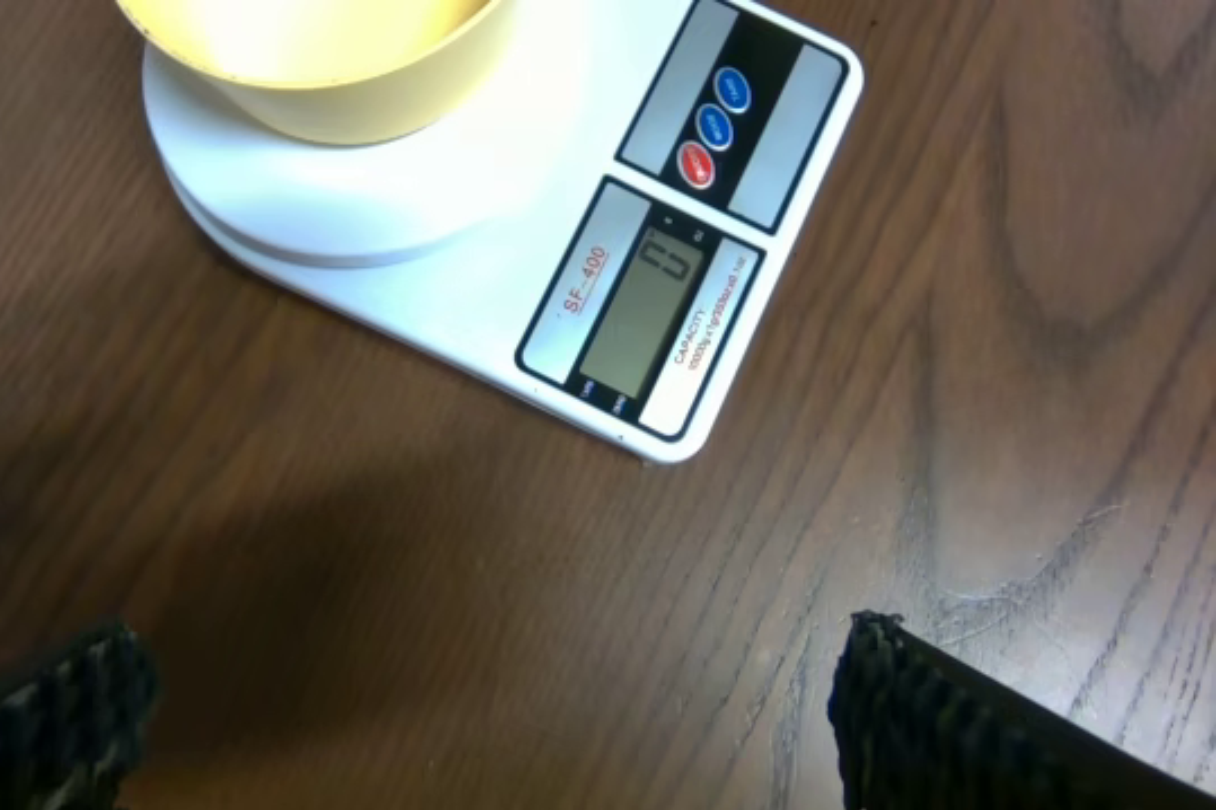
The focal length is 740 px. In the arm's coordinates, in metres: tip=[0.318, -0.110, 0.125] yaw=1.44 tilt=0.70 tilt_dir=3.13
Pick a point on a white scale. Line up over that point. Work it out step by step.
White scale: pixel (551, 238)
Going straight down, the gripper lands at: (540, 619)
Error right in the image ≈ 0.005 m
Error up in the image ≈ 0.114 m
Image right, in the arm's axes = (cos(yaw), sin(yaw)) = (cos(1.44), sin(1.44)) = (0.130, 0.991)
Image up, in the arm's axes = (-sin(yaw), cos(yaw)) = (-0.991, 0.130)
Move = error right * image right + error up * image up = 0.005 * (0.130, 0.991) + 0.114 * (-0.991, 0.130) = (-0.112, 0.020) m
New position = tip + move = (0.318, -0.110) + (-0.112, 0.020) = (0.206, -0.090) m
Length of the move = sqrt((-0.112)^2 + 0.020^2) = 0.114 m
Already lined up (within 0.02 m)? 0.114 >= 0.02, so no
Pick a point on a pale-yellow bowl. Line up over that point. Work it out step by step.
Pale-yellow bowl: pixel (350, 86)
Going straight down, the gripper lands at: (540, 619)
Error right in the image ≈ -0.041 m
Error up in the image ≈ 0.126 m
Image right, in the arm's axes = (cos(yaw), sin(yaw)) = (cos(1.44), sin(1.44)) = (0.130, 0.991)
Image up, in the arm's axes = (-sin(yaw), cos(yaw)) = (-0.991, 0.130)
Move = error right * image right + error up * image up = -0.041 * (0.130, 0.991) + 0.126 * (-0.991, 0.130) = (-0.130, -0.024) m
New position = tip + move = (0.318, -0.110) + (-0.130, -0.024) = (0.188, -0.134) m
Length of the move = sqrt((-0.130)^2 + (-0.024)^2) = 0.132 m
Already lined up (within 0.02 m)? 0.132 >= 0.02, so no
